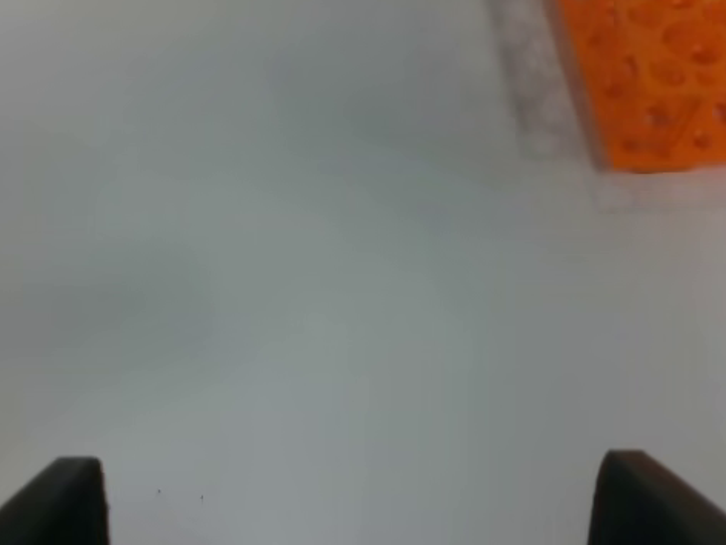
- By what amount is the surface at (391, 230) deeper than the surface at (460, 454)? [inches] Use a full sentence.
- Relative to the camera, the surface at (391, 230) is deeper than the surface at (460, 454) by 2.2 inches.
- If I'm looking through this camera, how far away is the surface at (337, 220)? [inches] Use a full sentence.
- Seen from the camera, the surface at (337, 220) lies at a depth of 16.6 inches.
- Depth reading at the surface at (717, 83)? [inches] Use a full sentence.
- The surface at (717, 83) sits 16.6 inches from the camera.
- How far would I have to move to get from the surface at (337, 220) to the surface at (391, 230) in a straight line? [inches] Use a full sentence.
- The Euclidean distance from the surface at (337, 220) to the surface at (391, 230) measures 1.0 inches.
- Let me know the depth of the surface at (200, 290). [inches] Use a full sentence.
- From where the picture was taken, the surface at (200, 290) is about 15.5 inches away.
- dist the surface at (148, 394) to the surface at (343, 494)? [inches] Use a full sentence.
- The surface at (343, 494) lies at a distance from the surface at (148, 394) of about 3.4 inches.
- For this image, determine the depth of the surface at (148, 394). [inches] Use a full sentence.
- The z-distance from the camera to the surface at (148, 394) is 14.4 inches.
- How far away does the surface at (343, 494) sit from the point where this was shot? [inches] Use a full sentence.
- Along the camera's viewing axis, the surface at (343, 494) is 13.8 inches out.
